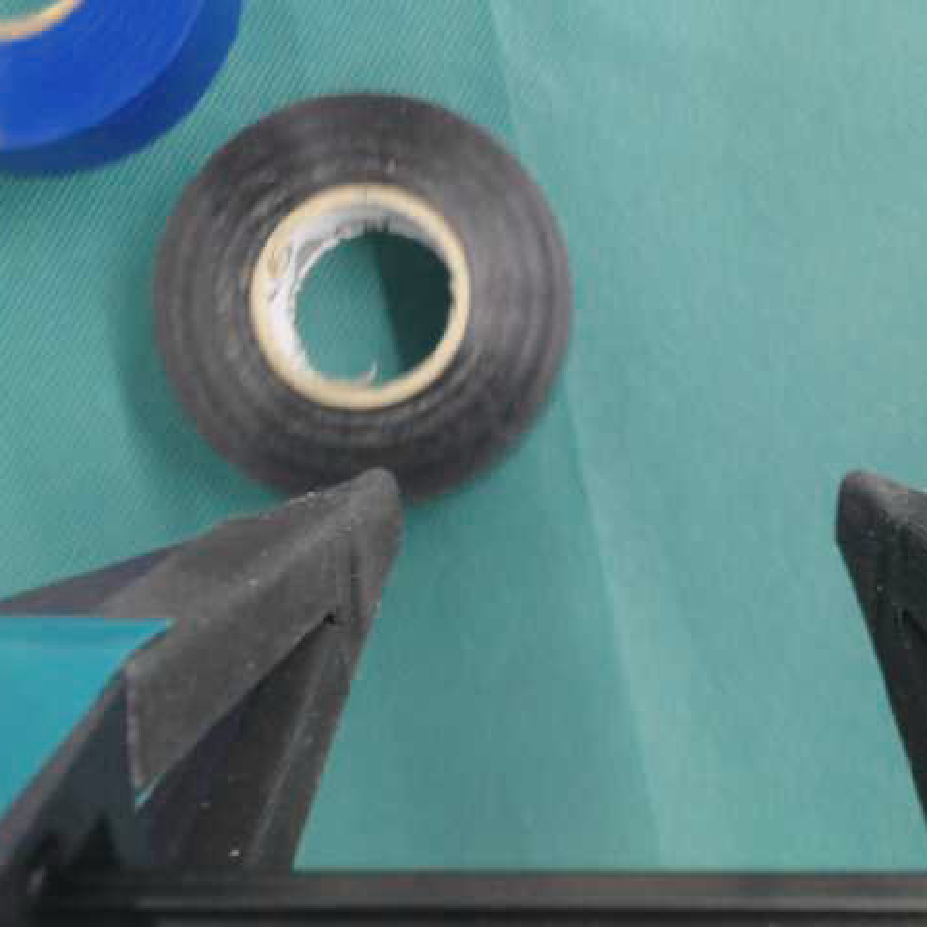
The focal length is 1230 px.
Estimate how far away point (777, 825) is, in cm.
21.6
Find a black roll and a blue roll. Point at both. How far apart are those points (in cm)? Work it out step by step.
Black roll: pixel (335, 168), depth: about 20.6 cm
Blue roll: pixel (85, 78), depth: about 20.7 cm
Difference across the image: about 4.5 cm
Depth difference = 20.7 - 20.6 = 0.1 cm
Straight-line distance = sqrt(difference across the image^2 + depth difference^2) = sqrt(4.5^2 + 0.1^2) = 4.5 cm
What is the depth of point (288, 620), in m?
0.130
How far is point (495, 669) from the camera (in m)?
0.218
